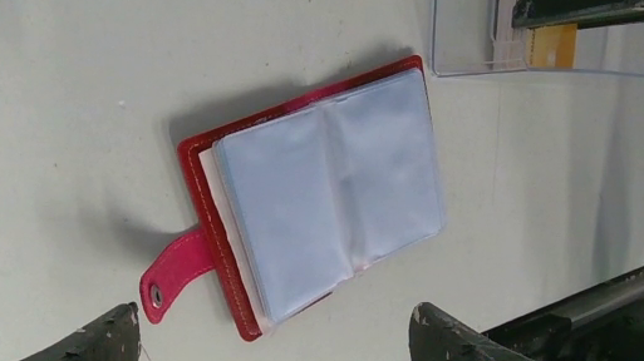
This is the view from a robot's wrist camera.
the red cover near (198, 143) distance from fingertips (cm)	11.4
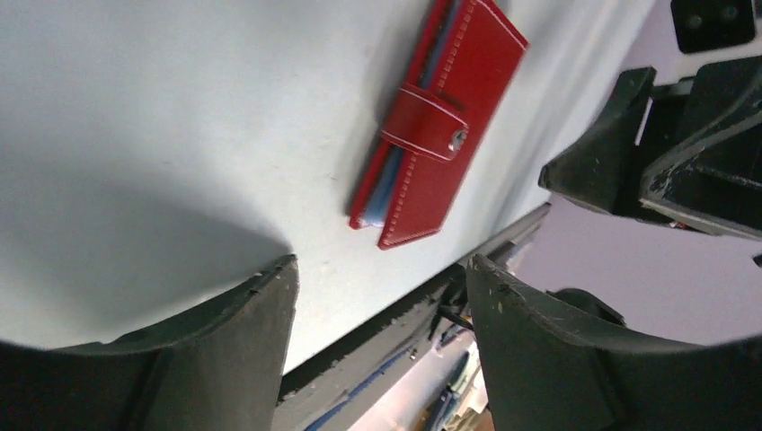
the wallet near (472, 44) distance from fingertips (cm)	9.2
